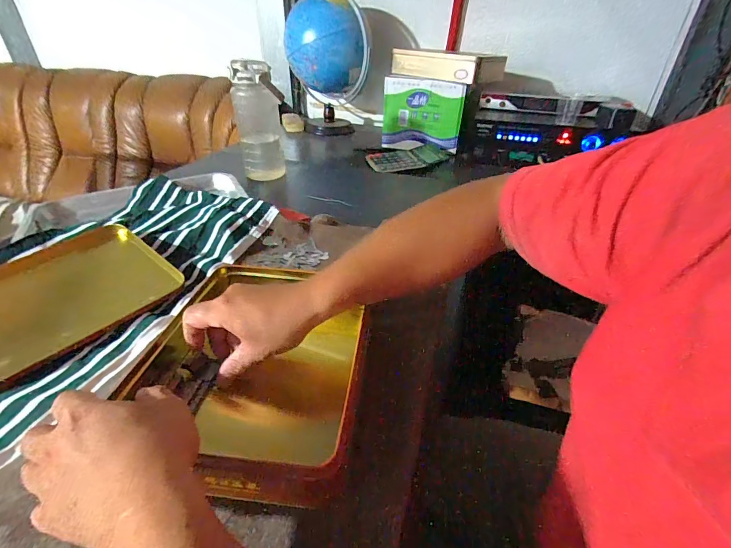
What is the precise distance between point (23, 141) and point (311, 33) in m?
1.528

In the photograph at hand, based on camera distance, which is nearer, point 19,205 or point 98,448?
point 98,448

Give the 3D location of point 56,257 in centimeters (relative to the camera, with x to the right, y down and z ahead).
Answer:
(-44.0, -2.3, 52.4)

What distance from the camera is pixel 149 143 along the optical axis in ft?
5.161

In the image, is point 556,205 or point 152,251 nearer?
point 556,205

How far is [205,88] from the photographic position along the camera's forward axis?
4.803 feet

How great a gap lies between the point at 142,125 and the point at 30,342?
142.3 centimetres

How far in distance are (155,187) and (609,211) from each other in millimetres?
788

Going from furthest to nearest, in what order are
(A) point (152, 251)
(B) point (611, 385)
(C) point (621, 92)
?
(C) point (621, 92) > (A) point (152, 251) > (B) point (611, 385)

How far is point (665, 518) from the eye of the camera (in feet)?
0.783

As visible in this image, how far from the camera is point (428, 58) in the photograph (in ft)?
3.378

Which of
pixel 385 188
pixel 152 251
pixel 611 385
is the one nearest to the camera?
pixel 611 385

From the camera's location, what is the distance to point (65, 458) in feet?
0.731

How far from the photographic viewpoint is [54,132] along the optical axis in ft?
5.421

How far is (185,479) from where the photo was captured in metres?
0.216

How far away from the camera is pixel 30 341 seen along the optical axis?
432 millimetres

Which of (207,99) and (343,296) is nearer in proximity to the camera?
(343,296)

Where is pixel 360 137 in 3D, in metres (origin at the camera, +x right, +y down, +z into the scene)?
(-0.019, -0.489, 1.321)

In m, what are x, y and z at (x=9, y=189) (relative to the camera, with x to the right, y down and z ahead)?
(-1.711, -0.408, 1.769)

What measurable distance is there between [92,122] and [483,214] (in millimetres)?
1793

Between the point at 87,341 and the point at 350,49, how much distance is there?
3.591 ft

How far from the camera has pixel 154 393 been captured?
28.0cm

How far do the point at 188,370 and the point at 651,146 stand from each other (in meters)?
0.454
